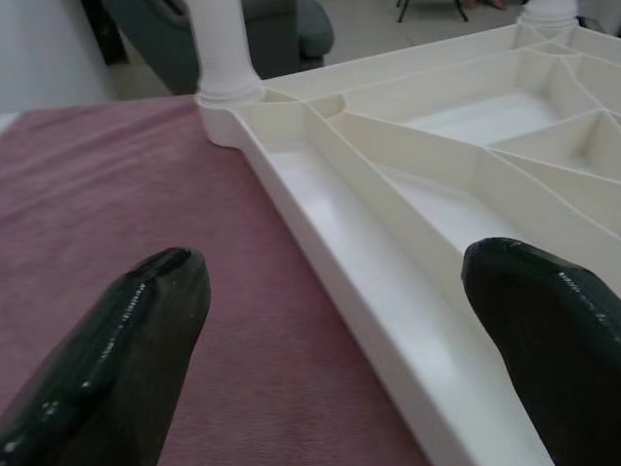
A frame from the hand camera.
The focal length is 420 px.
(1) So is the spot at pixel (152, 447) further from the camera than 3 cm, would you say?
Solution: Yes.
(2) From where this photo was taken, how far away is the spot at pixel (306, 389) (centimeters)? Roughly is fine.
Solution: 17 cm.
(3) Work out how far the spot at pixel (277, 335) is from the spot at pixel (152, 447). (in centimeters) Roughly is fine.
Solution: 12 cm.
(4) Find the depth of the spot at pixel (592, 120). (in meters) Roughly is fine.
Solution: 0.25 m.
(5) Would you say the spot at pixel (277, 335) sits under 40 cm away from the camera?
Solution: Yes.
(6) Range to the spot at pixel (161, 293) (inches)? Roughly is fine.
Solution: 3 in.
